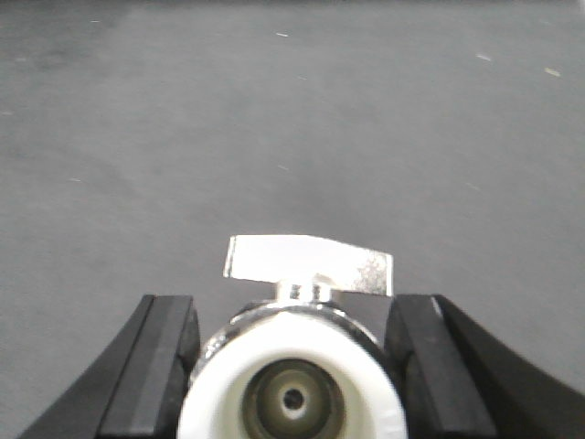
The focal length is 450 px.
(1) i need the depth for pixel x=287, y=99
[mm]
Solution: That's 655 mm.
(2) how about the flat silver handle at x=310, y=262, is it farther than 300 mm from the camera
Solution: Nope.
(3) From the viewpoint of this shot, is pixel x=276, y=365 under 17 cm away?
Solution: Yep.
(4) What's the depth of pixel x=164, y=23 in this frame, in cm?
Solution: It's about 76 cm away.
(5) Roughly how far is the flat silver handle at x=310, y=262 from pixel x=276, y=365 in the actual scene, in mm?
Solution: Approximately 32 mm.
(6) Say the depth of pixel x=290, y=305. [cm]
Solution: The depth is 10 cm.
